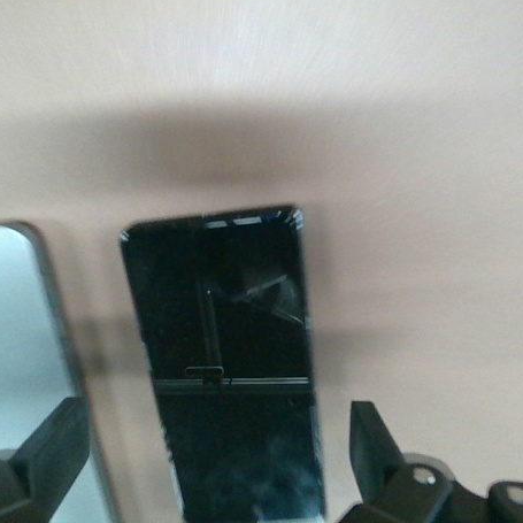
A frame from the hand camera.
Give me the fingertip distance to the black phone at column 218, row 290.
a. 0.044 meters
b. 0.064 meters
a
